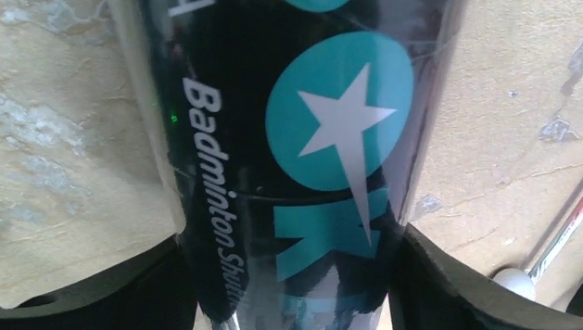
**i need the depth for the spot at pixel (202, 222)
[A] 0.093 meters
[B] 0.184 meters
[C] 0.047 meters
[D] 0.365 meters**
[A] 0.093 meters

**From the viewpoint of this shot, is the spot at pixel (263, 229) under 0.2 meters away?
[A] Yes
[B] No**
[A] Yes

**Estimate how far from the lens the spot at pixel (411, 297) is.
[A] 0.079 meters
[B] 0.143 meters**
[A] 0.079 meters

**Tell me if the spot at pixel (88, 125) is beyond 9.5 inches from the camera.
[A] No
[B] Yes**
[A] No

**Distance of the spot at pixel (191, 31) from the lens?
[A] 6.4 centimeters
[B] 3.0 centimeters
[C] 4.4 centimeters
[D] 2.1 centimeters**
[A] 6.4 centimeters

